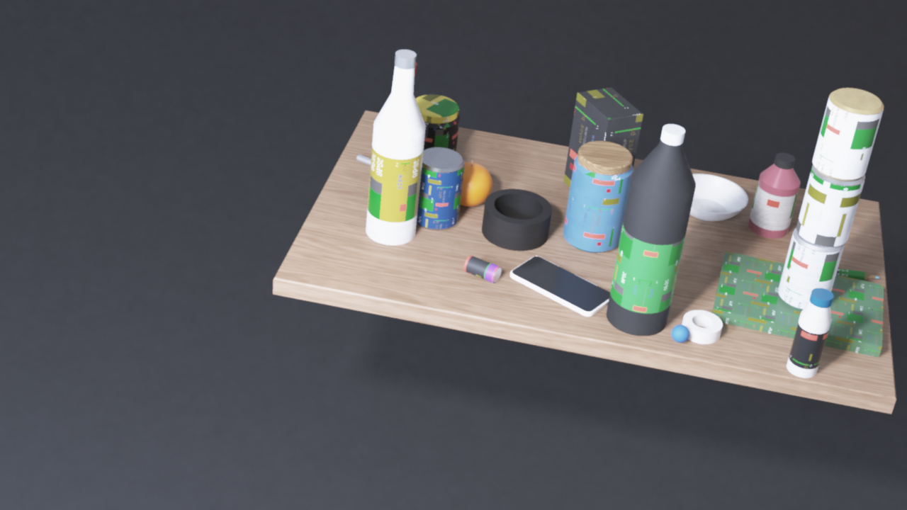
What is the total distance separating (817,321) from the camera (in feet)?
6.70

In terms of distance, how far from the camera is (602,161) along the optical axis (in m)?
2.24

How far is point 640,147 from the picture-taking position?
12.923 feet

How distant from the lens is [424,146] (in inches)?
96.81

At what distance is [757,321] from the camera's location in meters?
2.17

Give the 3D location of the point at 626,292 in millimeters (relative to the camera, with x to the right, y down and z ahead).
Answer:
(243, 53, 2109)

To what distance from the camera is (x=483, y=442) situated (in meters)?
2.88

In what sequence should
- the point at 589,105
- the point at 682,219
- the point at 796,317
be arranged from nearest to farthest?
the point at 682,219
the point at 796,317
the point at 589,105

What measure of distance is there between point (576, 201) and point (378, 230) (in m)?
0.30

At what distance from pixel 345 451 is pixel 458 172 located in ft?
2.52

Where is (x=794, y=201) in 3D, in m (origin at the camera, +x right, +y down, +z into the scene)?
(0.540, -0.085, 2.374)

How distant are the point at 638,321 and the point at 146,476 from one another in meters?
1.05

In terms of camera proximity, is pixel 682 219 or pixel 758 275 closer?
pixel 682 219

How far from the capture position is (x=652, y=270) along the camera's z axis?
2076 mm

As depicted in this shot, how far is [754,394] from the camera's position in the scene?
3092 mm

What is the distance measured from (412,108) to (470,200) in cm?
24.2
